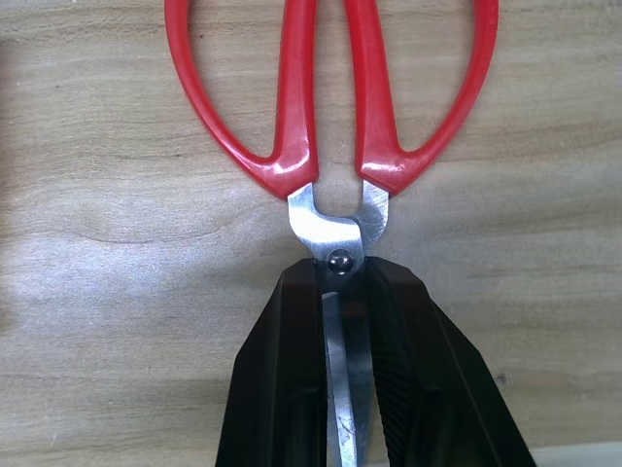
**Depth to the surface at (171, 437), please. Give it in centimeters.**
10.5

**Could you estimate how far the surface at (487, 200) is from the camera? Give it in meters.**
0.105

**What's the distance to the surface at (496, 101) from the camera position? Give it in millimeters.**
104

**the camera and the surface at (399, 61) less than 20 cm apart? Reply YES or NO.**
YES

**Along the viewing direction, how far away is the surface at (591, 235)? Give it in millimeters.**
105

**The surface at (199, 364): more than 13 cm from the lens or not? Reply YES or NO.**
NO

